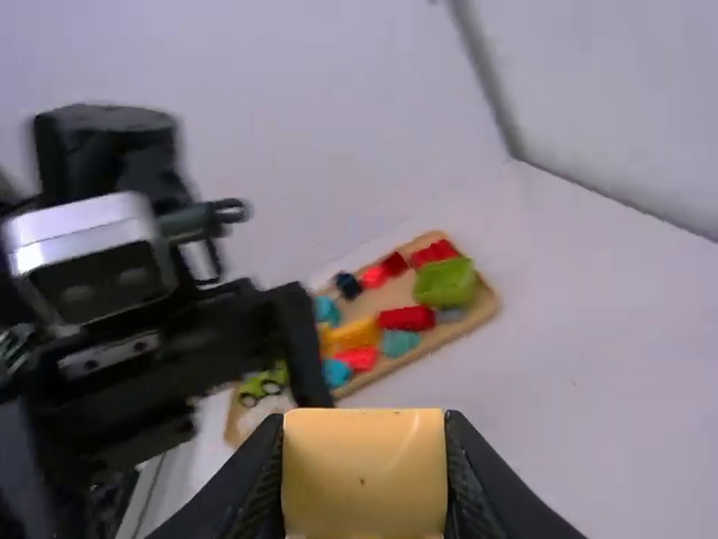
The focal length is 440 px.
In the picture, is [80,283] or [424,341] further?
[424,341]

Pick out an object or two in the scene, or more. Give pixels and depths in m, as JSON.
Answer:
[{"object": "yellow block", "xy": [364, 477], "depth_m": 0.082}]

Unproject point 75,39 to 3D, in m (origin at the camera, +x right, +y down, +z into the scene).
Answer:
(-0.431, -0.356, 0.660)

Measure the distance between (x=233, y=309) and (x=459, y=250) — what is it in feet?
1.646

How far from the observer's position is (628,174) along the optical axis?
0.539 m

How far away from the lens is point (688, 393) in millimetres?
318

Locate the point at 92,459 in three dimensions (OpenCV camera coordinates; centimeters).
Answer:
(-11.7, 8.1, 19.0)

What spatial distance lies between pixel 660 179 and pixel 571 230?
0.108m

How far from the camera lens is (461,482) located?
7.3 cm

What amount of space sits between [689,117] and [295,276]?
2.164 feet

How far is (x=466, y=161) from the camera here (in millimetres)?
826

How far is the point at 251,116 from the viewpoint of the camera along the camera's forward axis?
741 mm

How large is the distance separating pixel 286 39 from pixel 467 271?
1.582 ft

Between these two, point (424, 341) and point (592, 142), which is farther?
point (592, 142)

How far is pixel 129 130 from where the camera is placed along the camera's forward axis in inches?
8.17

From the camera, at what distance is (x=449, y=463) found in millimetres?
82

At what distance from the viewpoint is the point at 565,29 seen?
0.504 m

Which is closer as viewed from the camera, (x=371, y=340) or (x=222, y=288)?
(x=222, y=288)
